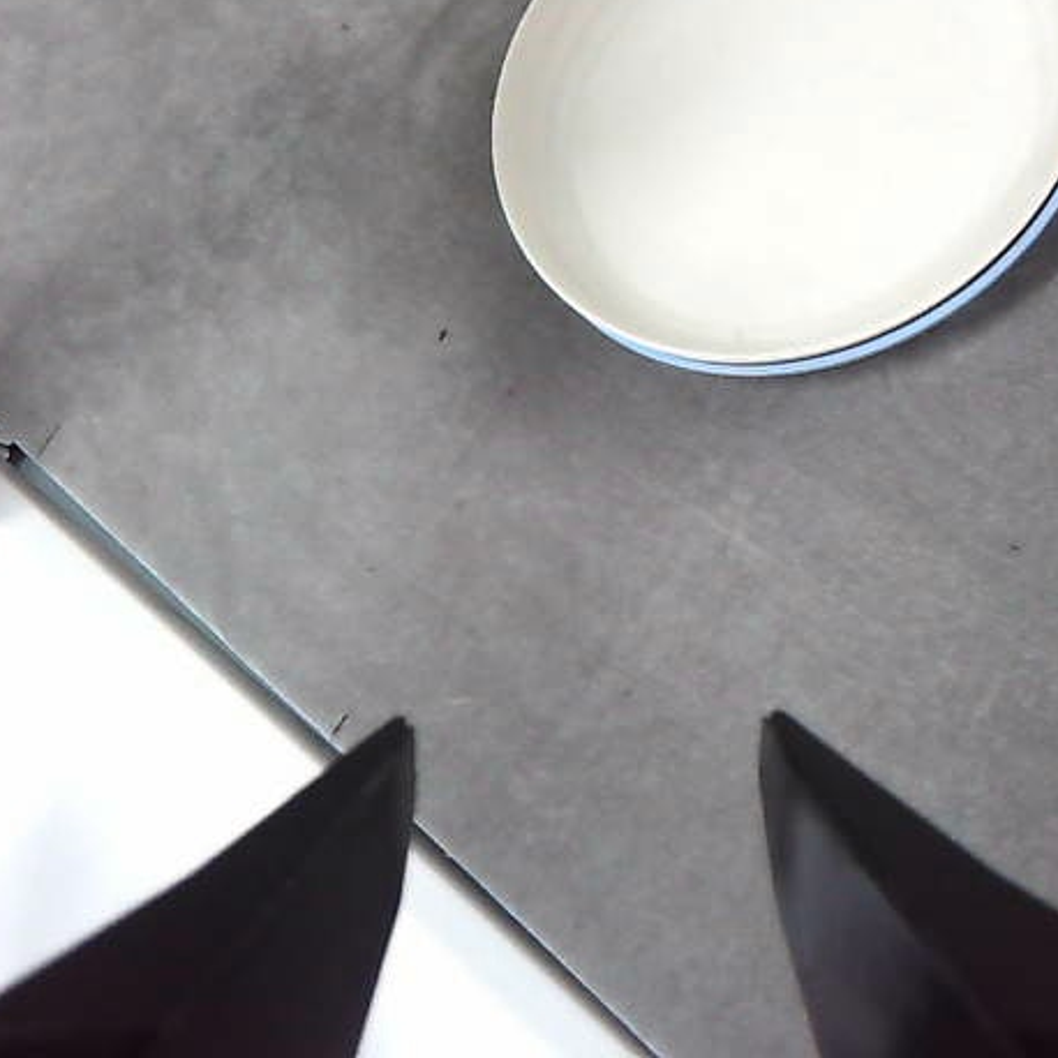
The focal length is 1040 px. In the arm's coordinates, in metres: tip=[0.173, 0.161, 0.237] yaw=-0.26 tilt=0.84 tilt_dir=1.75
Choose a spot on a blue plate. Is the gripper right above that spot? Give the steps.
Blue plate: at (1022, 243)
Spot straight below the gripper: (894, 848)
Error right in the picture ≈ 0.059 m
Error up in the picture ≈ 0.170 m
Picture right, in the arm's axes = (cos(yaw), sin(yaw)) = (cos(-0.26), sin(-0.26)) = (0.966, -0.257)
Picture up, in the arm's axes = (-sin(yaw), cos(yaw)) = (0.257, 0.966)
Move = error right · picture right + error up · picture up = 0.059 · (0.966, -0.257) + 0.170 · (0.257, 0.966) = (0.101, 0.149) m
Goal = tip + move = (0.173, 0.161) + (0.101, 0.149) = (0.274, 0.310) m
Length of the move = √(0.101² + 0.149²) = 0.180 m
Lined up (within 0.02 m)? 0.180 ≥ 0.02, so no
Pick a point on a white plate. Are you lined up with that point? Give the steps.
White plate: at (795, 144)
Spot straight below the gripper: (894, 848)
Error right in the picture ≈ -0.007 m
Error up in the picture ≈ 0.239 m
Picture right, in the arm's axes = (cos(yaw), sin(yaw)) = (cos(-0.26), sin(-0.26)) = (0.966, -0.257)
Picture up, in the arm's axes = (-sin(yaw), cos(yaw)) = (0.257, 0.966)
Move = error right · picture right + error up · picture up = -0.007 · (0.966, -0.257) + 0.239 · (0.257, 0.966) = (0.055, 0.233) m
Goal = tip + move = (0.173, 0.161) + (0.055, 0.233) = (0.228, 0.394) m
Length of the move = √(0.055² + 0.233²) = 0.239 m
Lined up (within 0.02 m)? 0.239 ≥ 0.02, so no
